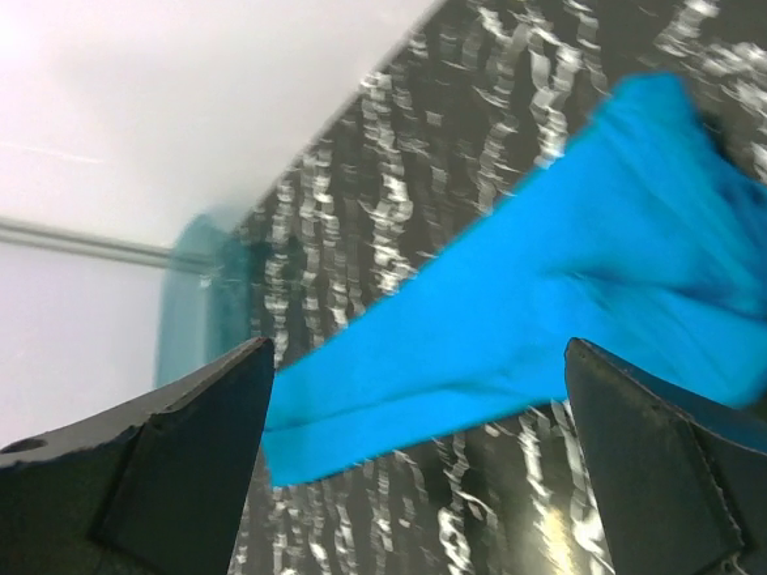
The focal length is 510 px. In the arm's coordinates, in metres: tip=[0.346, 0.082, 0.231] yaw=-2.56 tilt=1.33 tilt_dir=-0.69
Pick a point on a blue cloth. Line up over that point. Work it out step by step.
Blue cloth: at (640, 247)
Spot straight below the gripper: (718, 395)
Error right in the image ≈ -0.017 m
Error up in the image ≈ 0.085 m
Image right, in the arm's axes = (cos(yaw), sin(yaw)) = (cos(-2.56), sin(-2.56)) = (-0.836, -0.549)
Image up, in the arm's axes = (-sin(yaw), cos(yaw)) = (0.549, -0.836)
Move = error right · image right + error up · image up = -0.017 · (-0.836, -0.549) + 0.085 · (0.549, -0.836) = (0.061, -0.062) m
Target = tip + move = (0.346, 0.082) + (0.061, -0.062) = (0.407, 0.020) m
Length of the move = √(0.061² + (-0.062)²) = 0.087 m
Lined up to begin with (within 0.02 m)? 0.087 ≥ 0.02, so no
